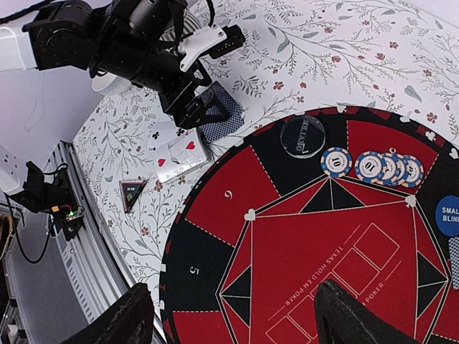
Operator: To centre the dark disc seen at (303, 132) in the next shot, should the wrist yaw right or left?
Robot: Right.
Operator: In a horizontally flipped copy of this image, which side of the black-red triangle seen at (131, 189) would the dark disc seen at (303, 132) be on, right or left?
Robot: Left.
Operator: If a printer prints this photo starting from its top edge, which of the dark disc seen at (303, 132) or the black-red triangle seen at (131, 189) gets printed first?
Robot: The dark disc.
